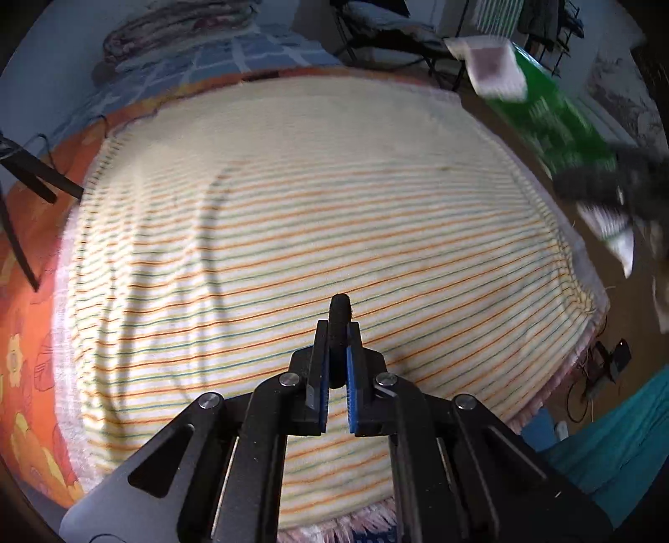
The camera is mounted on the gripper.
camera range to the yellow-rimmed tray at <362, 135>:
no yellow-rimmed tray in this image
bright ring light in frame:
false
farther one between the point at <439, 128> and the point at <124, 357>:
the point at <439, 128>
